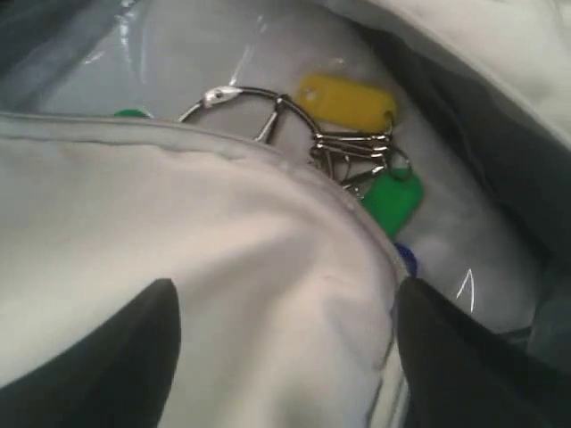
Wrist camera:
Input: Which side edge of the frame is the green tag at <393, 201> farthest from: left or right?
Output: left
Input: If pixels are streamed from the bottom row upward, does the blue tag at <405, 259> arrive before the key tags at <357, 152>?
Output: yes
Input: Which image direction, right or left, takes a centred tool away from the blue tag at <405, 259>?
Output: left
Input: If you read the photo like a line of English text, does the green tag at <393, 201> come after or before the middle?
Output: after
